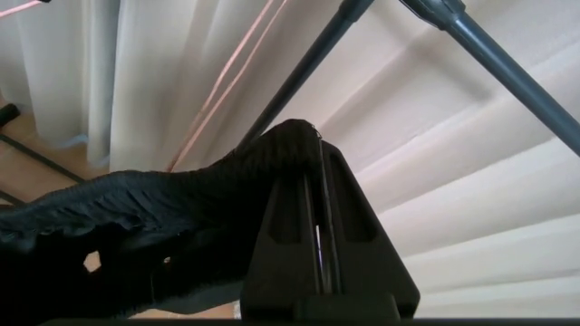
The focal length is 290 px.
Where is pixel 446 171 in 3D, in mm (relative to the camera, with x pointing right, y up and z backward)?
(324, -17, -603)

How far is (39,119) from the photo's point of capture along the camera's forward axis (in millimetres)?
1001

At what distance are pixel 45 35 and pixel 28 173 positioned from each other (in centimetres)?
57.2

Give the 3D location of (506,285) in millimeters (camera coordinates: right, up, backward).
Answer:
(596, -336, -799)

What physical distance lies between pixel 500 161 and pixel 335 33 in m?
0.435

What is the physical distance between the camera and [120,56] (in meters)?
0.664

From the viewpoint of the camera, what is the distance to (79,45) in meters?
0.783

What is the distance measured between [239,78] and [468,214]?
24.11 inches

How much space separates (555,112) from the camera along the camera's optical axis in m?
0.290

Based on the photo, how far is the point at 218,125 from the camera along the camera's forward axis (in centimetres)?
85.8

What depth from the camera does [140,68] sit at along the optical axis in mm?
706

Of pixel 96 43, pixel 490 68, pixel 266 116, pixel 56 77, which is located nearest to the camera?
pixel 490 68

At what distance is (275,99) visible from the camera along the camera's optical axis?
0.388m

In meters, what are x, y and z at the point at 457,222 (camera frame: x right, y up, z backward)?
(0.404, -0.142, -0.703)

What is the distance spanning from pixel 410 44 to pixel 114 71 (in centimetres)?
69.9

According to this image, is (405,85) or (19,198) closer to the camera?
(405,85)

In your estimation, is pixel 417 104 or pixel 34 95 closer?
pixel 417 104

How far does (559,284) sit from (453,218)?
30.6 cm

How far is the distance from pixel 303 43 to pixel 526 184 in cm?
49.2

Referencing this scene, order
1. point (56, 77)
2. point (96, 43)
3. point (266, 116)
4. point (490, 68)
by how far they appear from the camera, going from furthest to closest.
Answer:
point (56, 77), point (96, 43), point (266, 116), point (490, 68)

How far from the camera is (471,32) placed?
25.4 centimetres

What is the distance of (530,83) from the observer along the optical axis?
28.1 cm

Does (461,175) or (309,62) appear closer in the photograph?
(309,62)
